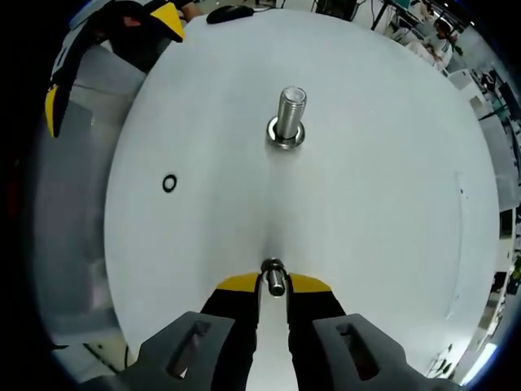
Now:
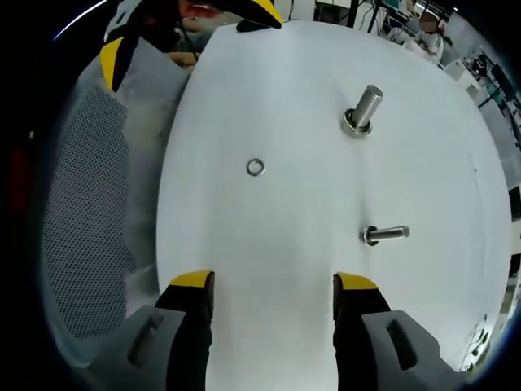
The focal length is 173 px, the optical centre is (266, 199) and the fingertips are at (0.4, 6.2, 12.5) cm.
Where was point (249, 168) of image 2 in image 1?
[164, 184]
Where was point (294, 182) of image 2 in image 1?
[200, 201]
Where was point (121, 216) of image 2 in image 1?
[83, 211]
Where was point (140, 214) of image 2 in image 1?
[96, 211]
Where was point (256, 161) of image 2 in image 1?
[171, 177]
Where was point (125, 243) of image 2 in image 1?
[87, 236]
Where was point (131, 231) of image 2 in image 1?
[90, 226]
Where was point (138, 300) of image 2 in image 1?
[98, 285]
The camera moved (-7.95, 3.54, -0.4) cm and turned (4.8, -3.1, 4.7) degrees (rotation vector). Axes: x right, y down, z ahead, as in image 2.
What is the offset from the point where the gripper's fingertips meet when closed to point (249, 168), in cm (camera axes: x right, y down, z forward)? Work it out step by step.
In image 1: (164, 184)
Lens distortion: too large to triangulate
Depth ≈ 16.9 cm
Right of the camera = (x − centre x) × depth ÷ focal length = (249 − 266) × 16.9 ÷ 173 = -1.7 cm
Down from the camera = (y − centre y) × depth ÷ focal length = (168 − 199) × 16.9 ÷ 173 = -3.0 cm
From the fingertips = (right, down, depth) − fingertips = (-1.7, -3.0, 16.9) − (0.4, 6.2, 12.5) = (-2.1, -9.2, 4.4) cm
Between the fingers? no
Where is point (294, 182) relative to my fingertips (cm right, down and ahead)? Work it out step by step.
In image 1: (200, 201)
Lens distortion: small
Corrected for the turn = (200, 201) rotated by (-4.8, 3.1, -4.7) degrees = (211, 220)
Parallax in x = 211 − 294 = -83 px
Pixels from centre = 211 − 266 = -55 px
Depth = (focal length × move right − pixels from centre × move ahead) ÷ parallax = (173 × (-7.95) − (-55) × (-0.4)) ÷ (-83) = (-1375.35 − 22) ÷ (-83) = -1397.35 ÷ (-83) = 16.8 cm
Right of the camera = (x − centre x) × depth ÷ focal length = (294 − 266) × 16.8 ÷ 173 = 2.7 cm
Down from the camera = (y − centre y) × depth ÷ focal length = (182 − 199) × 16.8 ÷ 173 = -1.7 cm
From the fingertips = (right, down, depth) − fingertips = (2.7, -1.7, 16.8) − (0.4, 6.2, 12.5) = (2.3, -7.9, 4.3) cm
Between the fingers? no
